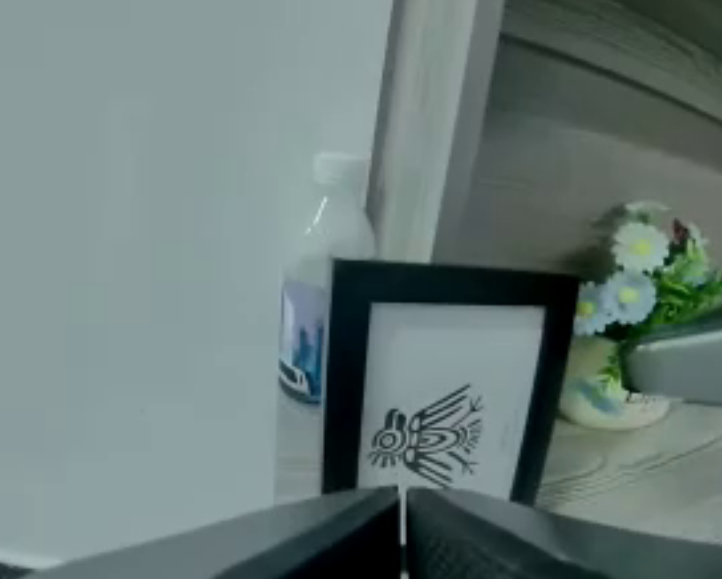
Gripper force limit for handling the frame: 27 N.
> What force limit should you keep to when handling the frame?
27 N
> the spot at pixel (574, 426) further than 160 millimeters from cam
(Y/N)
Y
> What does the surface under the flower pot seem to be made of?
Wood or a wood-look material
> Which would the camera see as farther away: the spot at pixel (51, 123) or the spot at pixel (335, 420)?
spot at pixel (51, 123)
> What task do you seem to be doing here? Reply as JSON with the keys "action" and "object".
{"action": "grasp or place", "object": "black picture frame"}
> Which one is less deep in the scene, the spot at pixel (380, 378) or the bottle seen at (311, 333)?
spot at pixel (380, 378)
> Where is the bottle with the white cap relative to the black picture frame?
The bottle is just behind the black picture frame, towards its left side.
